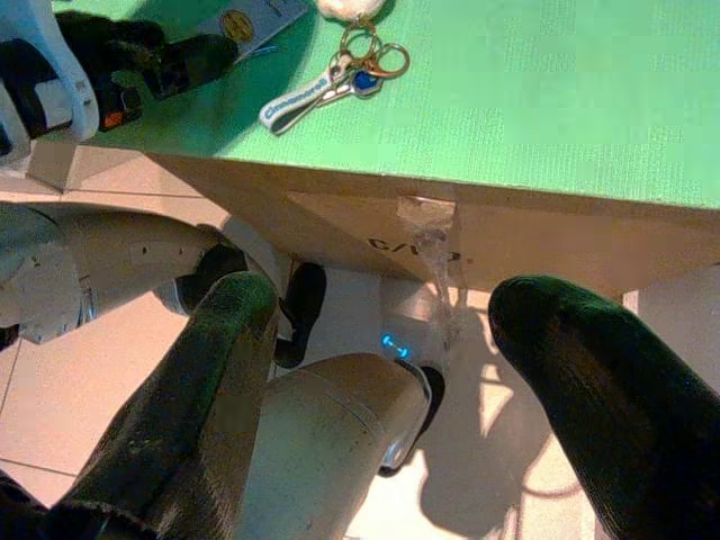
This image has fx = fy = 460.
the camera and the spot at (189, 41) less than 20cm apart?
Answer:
no
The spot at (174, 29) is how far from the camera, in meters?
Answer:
0.326m
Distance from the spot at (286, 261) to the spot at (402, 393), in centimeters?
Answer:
48.7cm
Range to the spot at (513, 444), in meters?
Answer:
0.658m
